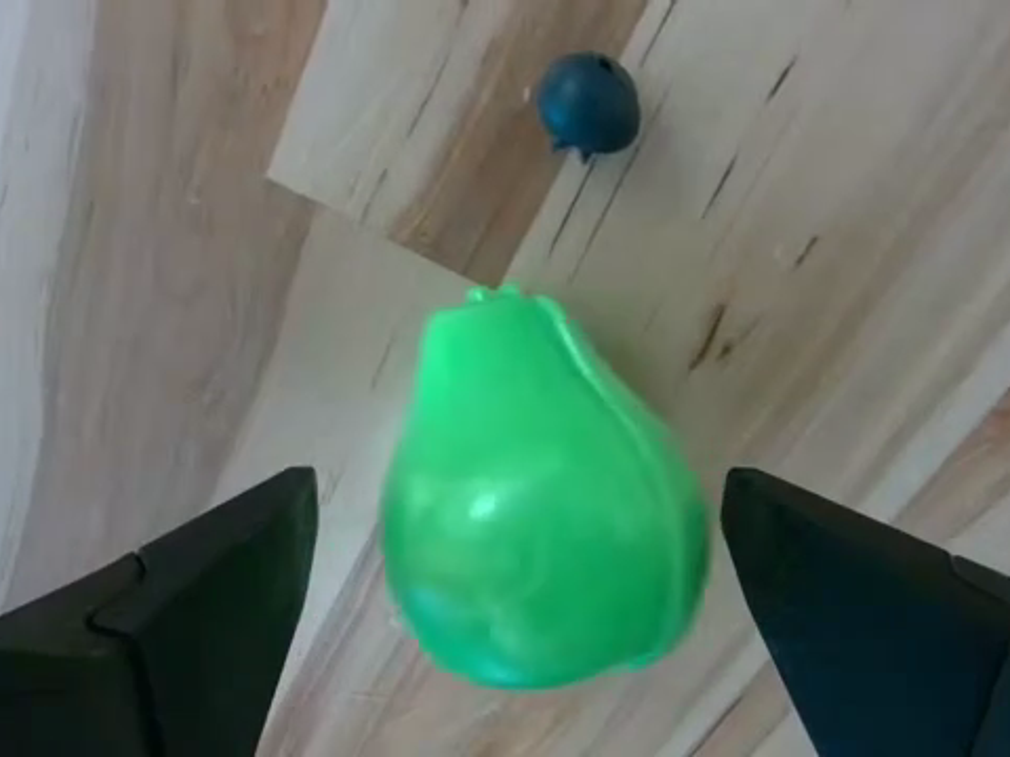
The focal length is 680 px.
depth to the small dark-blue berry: 0.10 m
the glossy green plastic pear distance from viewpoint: 0.09 m
